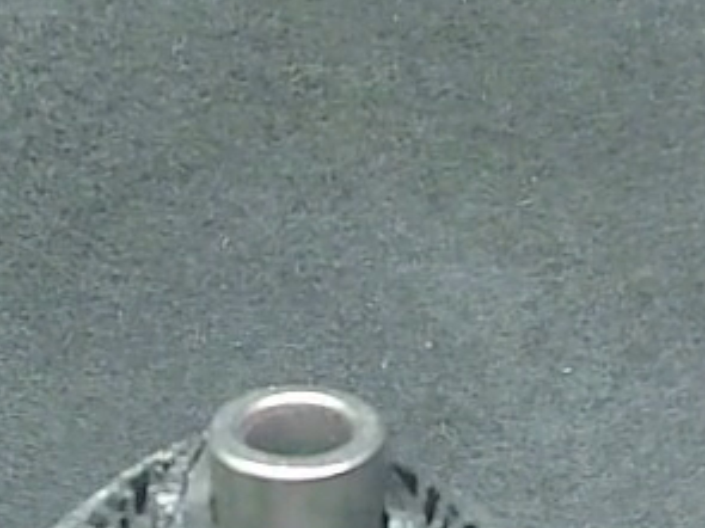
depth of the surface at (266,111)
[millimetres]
203 millimetres
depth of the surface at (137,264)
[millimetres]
206 millimetres
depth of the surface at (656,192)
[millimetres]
199 millimetres
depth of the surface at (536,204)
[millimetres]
201 millimetres
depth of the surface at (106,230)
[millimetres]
206 millimetres
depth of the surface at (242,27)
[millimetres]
201 millimetres
